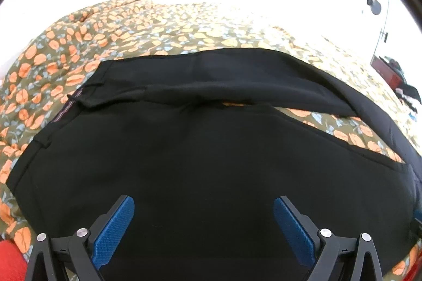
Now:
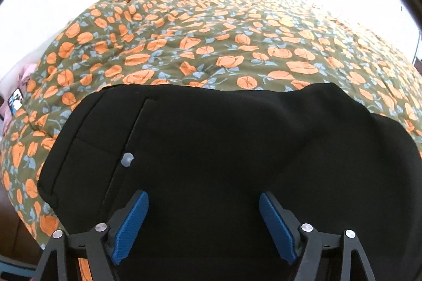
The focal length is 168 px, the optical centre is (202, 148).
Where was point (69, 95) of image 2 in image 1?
[24, 112]
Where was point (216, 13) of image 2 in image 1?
[153, 31]
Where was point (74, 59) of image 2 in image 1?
[30, 79]
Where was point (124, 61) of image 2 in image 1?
[65, 82]
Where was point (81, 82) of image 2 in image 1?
[33, 100]
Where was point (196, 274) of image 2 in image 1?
[75, 230]
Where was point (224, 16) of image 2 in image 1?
[160, 34]
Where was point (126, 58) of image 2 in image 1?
[67, 79]
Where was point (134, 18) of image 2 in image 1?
[85, 38]
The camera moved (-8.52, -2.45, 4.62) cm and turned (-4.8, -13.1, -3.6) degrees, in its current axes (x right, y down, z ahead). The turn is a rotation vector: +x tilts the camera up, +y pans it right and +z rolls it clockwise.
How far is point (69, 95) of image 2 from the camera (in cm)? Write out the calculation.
In image 1: (24, 112)
Lens distortion: too large to triangulate
Depth ~ 22.6 cm
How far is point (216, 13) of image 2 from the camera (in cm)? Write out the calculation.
In image 1: (153, 31)
Lens distortion: too large to triangulate
Depth ~ 42.2 cm
